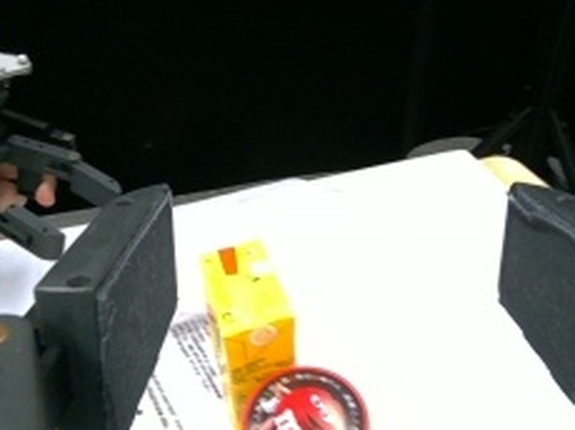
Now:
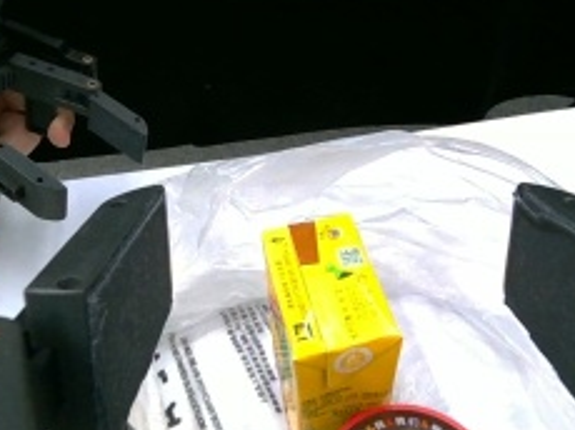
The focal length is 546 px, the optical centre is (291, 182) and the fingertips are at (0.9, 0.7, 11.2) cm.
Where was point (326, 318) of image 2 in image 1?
[244, 308]
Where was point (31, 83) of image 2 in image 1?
[23, 157]
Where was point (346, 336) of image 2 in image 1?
[258, 319]
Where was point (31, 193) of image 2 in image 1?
[37, 241]
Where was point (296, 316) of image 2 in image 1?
[224, 308]
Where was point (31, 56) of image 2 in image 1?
[24, 136]
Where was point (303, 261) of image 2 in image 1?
[228, 272]
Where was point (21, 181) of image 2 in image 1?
[30, 232]
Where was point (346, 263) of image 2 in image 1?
[258, 272]
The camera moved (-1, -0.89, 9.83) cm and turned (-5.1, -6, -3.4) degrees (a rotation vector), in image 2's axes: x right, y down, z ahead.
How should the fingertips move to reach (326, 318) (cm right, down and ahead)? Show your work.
Match in image 1: (244, 308)
Lens distortion: small
With the camera's turn undone = (244, 308) rotated by (5.1, 6, 3.4) degrees = (296, 256)
Parallax in y = 256 − 318 = -62 px
Pixels from centre = 256 − 182 = 74 px
Depth = (focal length × move down − pixels from centre × move ahead) ÷ parallax = (546 × (-0.89) − 74 × 9.83) ÷ (-62) = (-485.94 − 727.42) ÷ (-62) = -1213.36 ÷ (-62) = 19.6 cm
Right of the camera = (x − centre x) × depth ÷ focal length = (326 − 291) × 19.6 ÷ 546 = 1.3 cm
Down from the camera = (y − centre y) × depth ÷ focal length = (318 − 182) × 19.6 ÷ 546 = 4.9 cm
Offset = (right, down, depth) − fingertips = (1.3, 4.9, 19.6) − (0.9, 0.7, 11.2) = (0.4, 4.2, 8.4) cm
Is that point where the fingertips would close? no
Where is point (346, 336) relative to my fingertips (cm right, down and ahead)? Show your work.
Match in image 1: (258, 319)
Lens distortion: small
With the camera's turn undone = (258, 319) rotated by (5.1, 6, 3.4) degrees = (309, 268)
Parallax in y = 268 − 336 = -68 px
Pixels from centre = 268 − 182 = 86 px
Depth = (focal length × move down − pixels from centre × move ahead) ÷ parallax = (546 × (-0.89) − 86 × 9.83) ÷ (-68) = (-485.94 − 845.38) ÷ (-68) = -1331.32 ÷ (-68) = 19.6 cm
Right of the camera = (x − centre x) × depth ÷ focal length = (346 − 291) × 19.6 ÷ 546 = 2.0 cm
Down from the camera = (y − centre y) × depth ÷ focal length = (336 − 182) × 19.6 ÷ 546 = 5.5 cm
Offset = (right, down, depth) − fingertips = (2.0, 5.5, 19.6) − (0.9, 0.7, 11.2) = (1.1, 4.8, 8.4) cm
Is that point where the fingertips would close? no
